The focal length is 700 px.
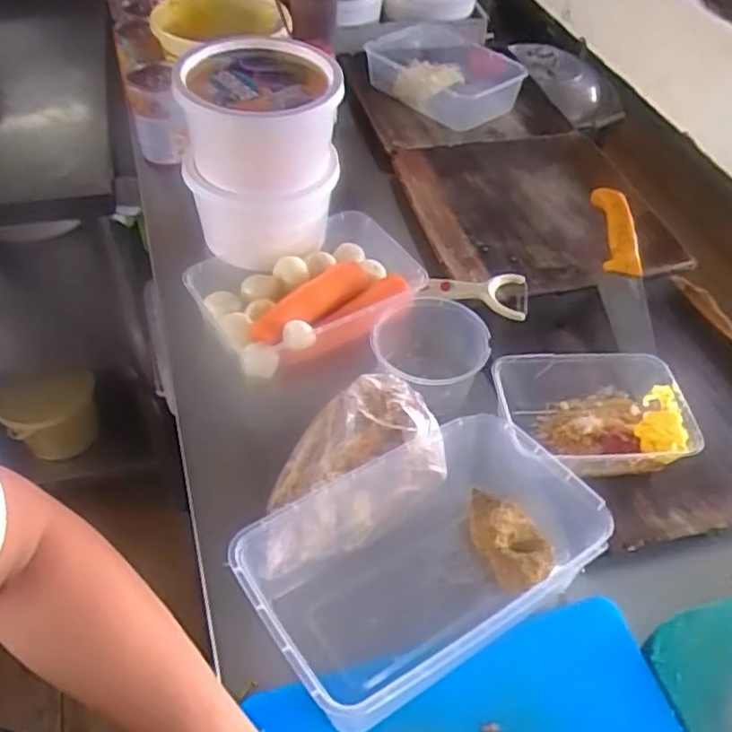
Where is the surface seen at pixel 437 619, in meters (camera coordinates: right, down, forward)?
(0.055, 0.194, 0.532)

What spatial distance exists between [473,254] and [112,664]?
617 millimetres

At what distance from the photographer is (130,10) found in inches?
39.00

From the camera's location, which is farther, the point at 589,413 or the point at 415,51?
the point at 415,51

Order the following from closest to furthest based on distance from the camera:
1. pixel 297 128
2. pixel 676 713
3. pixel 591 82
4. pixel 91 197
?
pixel 676 713
pixel 297 128
pixel 91 197
pixel 591 82

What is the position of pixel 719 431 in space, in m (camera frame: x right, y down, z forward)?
(0.350, 0.065, 0.689)

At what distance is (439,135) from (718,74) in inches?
36.23

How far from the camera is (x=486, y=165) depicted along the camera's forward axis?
962 mm

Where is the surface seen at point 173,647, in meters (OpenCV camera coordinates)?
(-0.110, 0.161, 0.398)

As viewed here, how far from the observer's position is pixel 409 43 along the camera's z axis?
117.6 cm

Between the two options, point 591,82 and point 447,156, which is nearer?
point 447,156

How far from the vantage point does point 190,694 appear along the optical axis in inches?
15.24

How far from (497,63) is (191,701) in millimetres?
1023

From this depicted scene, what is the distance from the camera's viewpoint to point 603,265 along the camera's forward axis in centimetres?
81.2

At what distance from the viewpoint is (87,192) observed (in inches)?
35.08

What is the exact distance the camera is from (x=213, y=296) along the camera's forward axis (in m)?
0.74

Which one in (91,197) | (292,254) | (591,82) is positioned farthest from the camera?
(591,82)

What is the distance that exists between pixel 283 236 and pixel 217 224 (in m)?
0.08

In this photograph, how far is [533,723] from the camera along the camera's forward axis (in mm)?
492

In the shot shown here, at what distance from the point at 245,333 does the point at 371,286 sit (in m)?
0.14

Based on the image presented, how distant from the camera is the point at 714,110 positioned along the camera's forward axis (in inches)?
5.85

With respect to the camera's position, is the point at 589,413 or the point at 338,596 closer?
the point at 338,596

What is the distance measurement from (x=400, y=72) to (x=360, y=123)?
0.14 meters
